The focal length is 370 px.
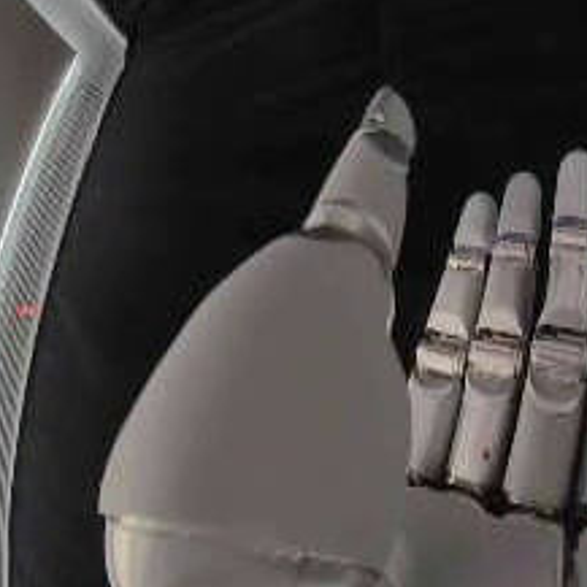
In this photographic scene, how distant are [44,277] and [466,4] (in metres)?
1.796

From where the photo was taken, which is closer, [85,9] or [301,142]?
[301,142]

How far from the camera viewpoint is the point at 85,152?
1.607 metres

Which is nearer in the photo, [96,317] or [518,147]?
[518,147]

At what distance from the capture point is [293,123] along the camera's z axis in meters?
0.863

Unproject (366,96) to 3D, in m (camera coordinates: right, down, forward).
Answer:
(0.152, -0.350, 0.754)

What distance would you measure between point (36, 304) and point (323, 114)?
1.452 meters

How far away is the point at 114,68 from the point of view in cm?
166.1

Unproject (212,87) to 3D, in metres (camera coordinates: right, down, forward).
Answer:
(-0.276, -0.520, 1.109)

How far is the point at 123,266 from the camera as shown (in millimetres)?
1152

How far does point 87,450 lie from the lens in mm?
1060

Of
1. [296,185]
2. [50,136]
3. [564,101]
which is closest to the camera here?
[564,101]

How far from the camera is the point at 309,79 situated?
86.9 centimetres

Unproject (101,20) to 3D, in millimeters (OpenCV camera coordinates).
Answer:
(-1032, -1080, 1580)

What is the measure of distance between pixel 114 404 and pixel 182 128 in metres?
0.711

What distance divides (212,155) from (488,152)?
0.735 m

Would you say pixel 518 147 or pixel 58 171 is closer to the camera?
pixel 518 147

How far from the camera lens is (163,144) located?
1.190 metres

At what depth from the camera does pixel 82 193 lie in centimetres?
152.4

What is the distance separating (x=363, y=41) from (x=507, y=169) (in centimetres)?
46.1

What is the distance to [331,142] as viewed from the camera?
0.781m

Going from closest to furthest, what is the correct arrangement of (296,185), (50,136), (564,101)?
1. (564,101)
2. (296,185)
3. (50,136)

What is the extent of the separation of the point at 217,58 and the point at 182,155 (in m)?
0.302
